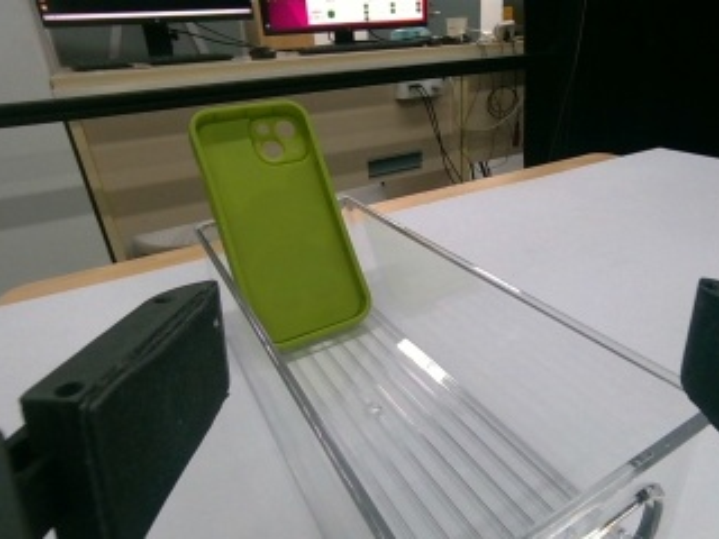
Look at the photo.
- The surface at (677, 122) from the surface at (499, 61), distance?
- 53 centimeters.
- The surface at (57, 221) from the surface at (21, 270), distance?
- 16 centimeters.
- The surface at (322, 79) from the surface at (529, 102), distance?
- 74 centimeters.
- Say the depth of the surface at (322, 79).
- 115 centimeters.
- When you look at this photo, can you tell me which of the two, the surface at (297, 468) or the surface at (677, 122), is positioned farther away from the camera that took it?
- The surface at (677, 122).
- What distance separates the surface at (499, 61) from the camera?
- 133 centimeters.
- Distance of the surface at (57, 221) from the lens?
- 130 centimeters.
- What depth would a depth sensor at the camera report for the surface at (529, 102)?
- 153 centimeters.
